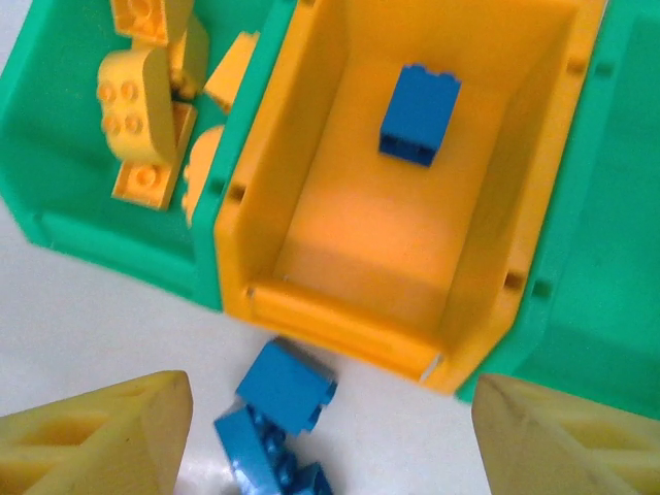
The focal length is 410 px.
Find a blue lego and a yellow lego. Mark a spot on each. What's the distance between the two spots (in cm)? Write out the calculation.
Blue lego: pixel (425, 97), depth ~ 20.4 cm
Yellow lego: pixel (223, 85), depth ~ 21.8 cm
Gap in the image plane ~ 10.7 cm
Depth gap = 21.8 - 20.4 = 1.4 cm
Straight-line distance = sqrt(gap in the image plane**2 + depth gap**2) = sqrt(10.7**2 + 1.4**2) = 10.8 cm
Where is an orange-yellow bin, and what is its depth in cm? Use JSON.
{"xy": [384, 260], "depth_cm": 23.1}
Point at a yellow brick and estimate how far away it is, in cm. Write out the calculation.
Location: (134, 81)
Edges: (130, 51), (140, 160)
Size in pixels = sqrt((140 - 130)**2 + (160 - 51)**2) = 109 px
Real size ~ 5.6 cm
Depth = focal length * real size / size in pixels = 410 * 5.6 / 109 = 21.1 cm
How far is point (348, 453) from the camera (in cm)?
22.5
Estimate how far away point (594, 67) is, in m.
0.155
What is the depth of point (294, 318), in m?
0.193
